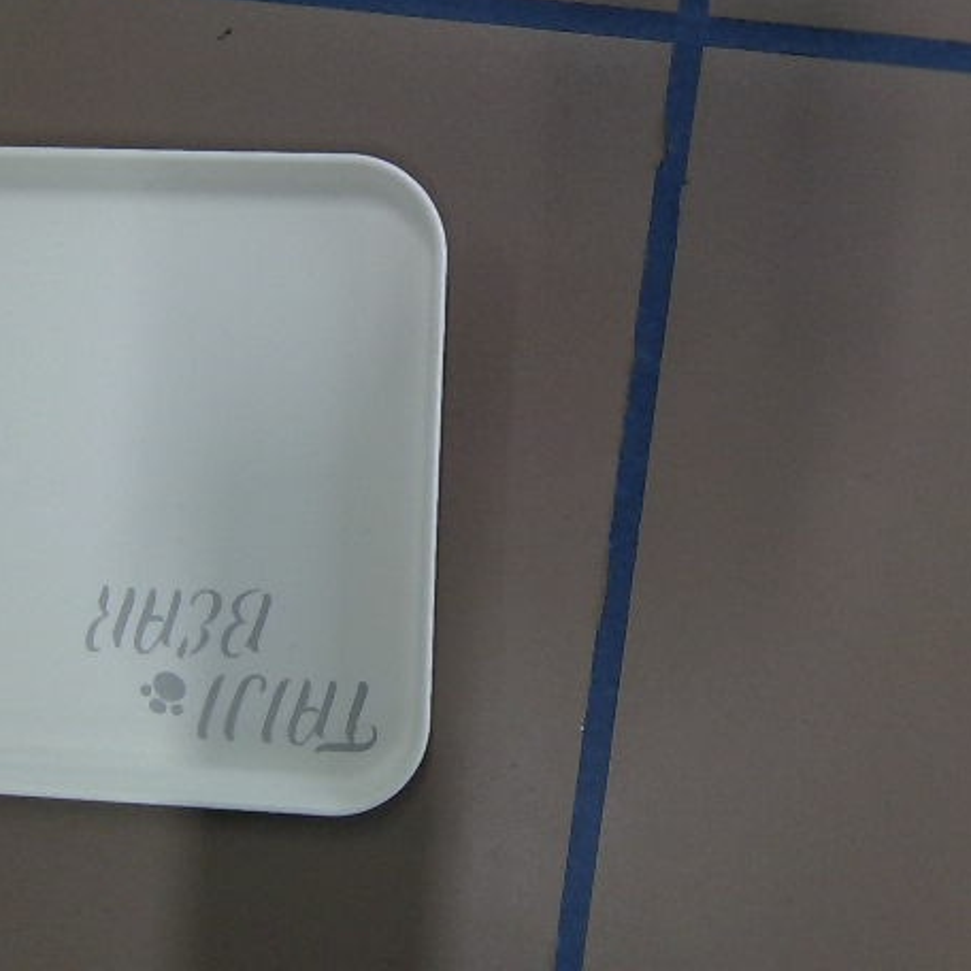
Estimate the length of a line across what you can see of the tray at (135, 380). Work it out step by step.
Real size: about 22.5 cm
Edge pixels: (122, 799), (136, 152)
Size in pixels = sqrt((136 - 122)^2 + (799 - 152)^2) = 647 px
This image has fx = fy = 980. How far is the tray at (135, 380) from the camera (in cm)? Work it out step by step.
Distance from the camera = focal length * real size / size in pixels = 980 * 22.5 / 647 = 34.1 cm
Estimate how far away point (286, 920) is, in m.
0.35
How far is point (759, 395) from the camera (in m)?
0.34
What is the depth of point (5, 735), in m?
0.35
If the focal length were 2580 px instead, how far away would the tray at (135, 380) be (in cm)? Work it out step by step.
Distance from the camera = focal length * real size / size in pixels = 2580 * 22.5 / 647 = 89.7 cm
